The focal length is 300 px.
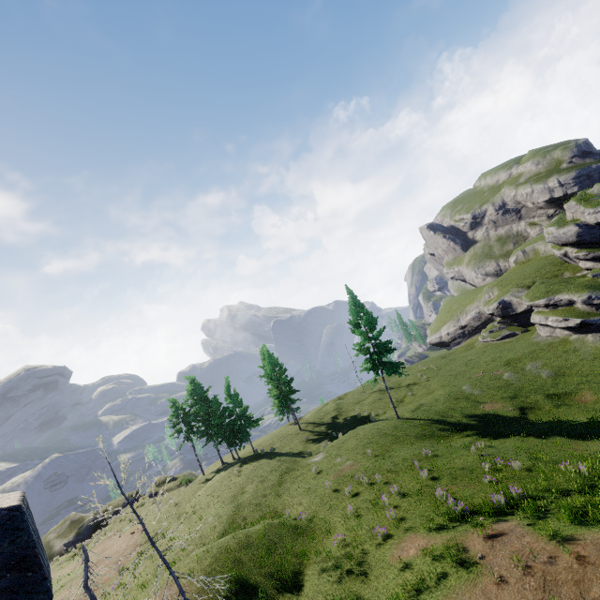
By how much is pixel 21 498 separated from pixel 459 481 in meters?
21.6

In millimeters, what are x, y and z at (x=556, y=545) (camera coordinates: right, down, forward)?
(9241, 8836, 10812)

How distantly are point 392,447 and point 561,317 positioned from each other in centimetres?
2761

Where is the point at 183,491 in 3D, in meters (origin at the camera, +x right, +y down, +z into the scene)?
(-15.25, 25.04, 39.19)

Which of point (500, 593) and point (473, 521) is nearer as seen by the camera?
point (500, 593)

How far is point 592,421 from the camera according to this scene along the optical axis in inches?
899

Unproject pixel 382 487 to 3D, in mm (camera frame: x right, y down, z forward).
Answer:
(5648, 12796, 20422)

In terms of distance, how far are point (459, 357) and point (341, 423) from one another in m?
20.8

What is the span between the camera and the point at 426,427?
28141mm

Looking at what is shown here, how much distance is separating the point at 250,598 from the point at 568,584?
13155mm

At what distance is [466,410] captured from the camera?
30.3m

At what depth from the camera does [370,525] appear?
1689 cm

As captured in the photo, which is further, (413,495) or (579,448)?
(579,448)

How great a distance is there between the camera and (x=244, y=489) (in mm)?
28047

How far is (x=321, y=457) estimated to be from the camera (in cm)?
2930

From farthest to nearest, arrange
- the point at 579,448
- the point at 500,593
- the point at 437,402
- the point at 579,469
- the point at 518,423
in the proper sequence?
the point at 437,402
the point at 518,423
the point at 579,448
the point at 579,469
the point at 500,593

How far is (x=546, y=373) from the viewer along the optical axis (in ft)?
105

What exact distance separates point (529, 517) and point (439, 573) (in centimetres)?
464

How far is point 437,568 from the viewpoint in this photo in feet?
39.8

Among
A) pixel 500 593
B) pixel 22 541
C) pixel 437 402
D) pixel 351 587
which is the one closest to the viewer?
pixel 22 541

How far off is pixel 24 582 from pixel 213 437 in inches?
1542

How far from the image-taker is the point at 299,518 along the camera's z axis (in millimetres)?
20328

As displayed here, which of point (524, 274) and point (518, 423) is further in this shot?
point (524, 274)
